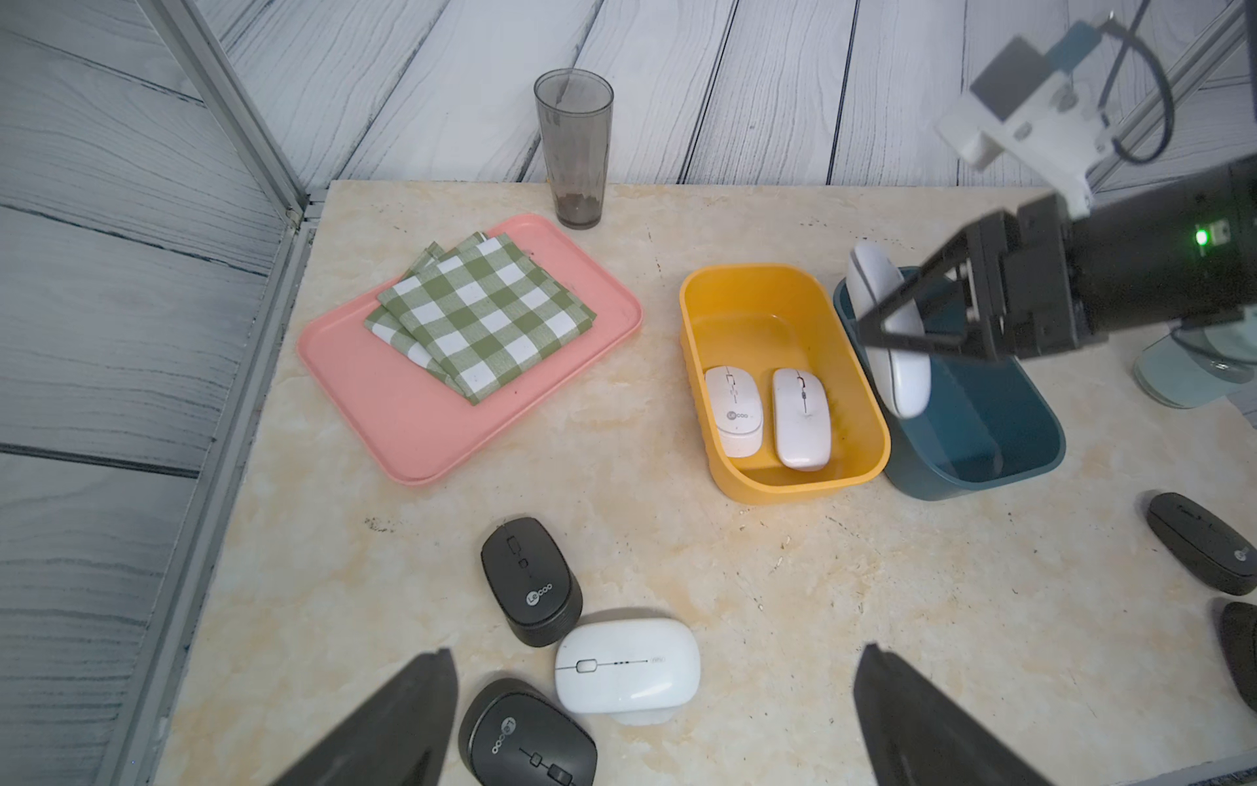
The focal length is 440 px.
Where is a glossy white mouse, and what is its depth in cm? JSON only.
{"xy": [801, 405], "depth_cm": 42.9}
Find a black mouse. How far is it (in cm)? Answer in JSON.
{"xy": [521, 743], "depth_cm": 28.7}
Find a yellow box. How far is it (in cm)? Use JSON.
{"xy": [761, 323], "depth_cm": 50.9}
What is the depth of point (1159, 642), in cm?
39.1
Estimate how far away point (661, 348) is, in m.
0.480
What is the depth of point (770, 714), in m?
0.333
